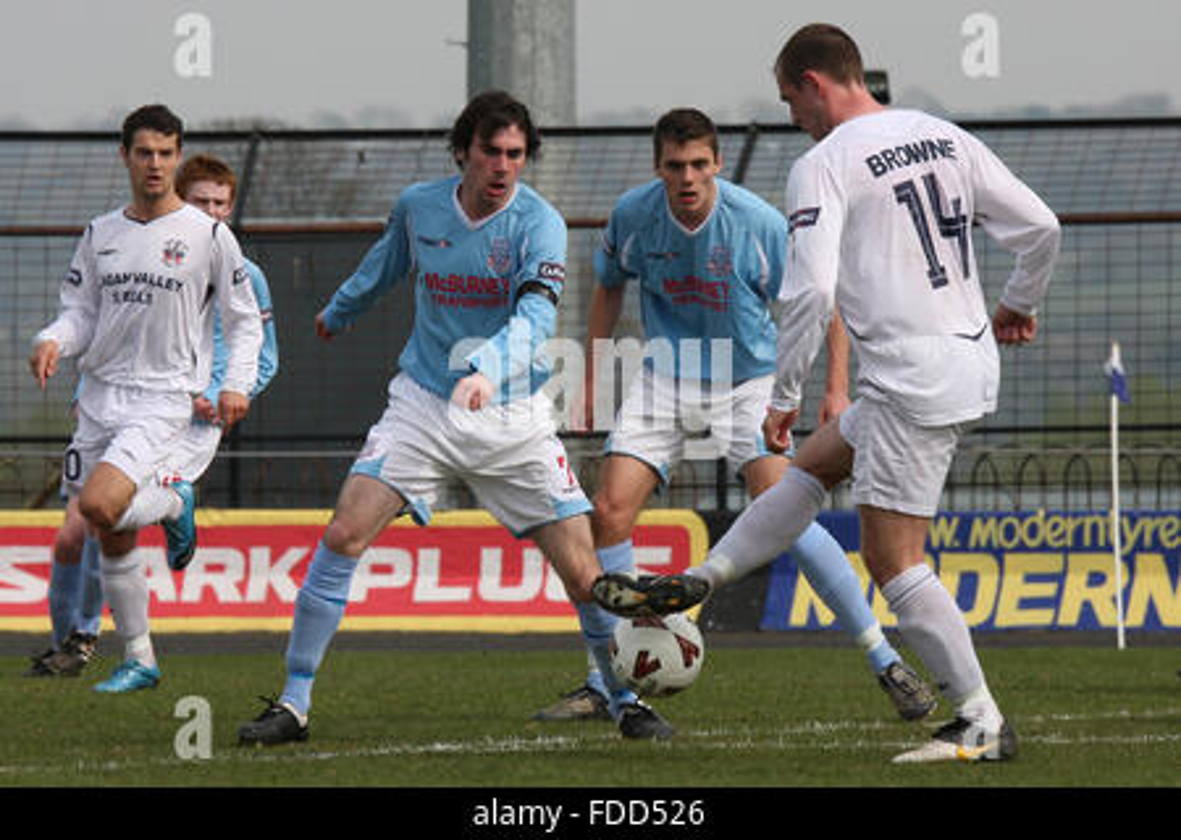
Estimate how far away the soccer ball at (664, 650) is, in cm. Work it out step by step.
Endpoints: (612, 656), (705, 656)
Actual size ≈ 27.4 cm
Size in pixels = 705 - 612 = 93 px
Focal length ≈ 4390 px
Depth = focal length × actual size / size in pixels = 4390 × 27.4 / 93 = 1293.4 cm
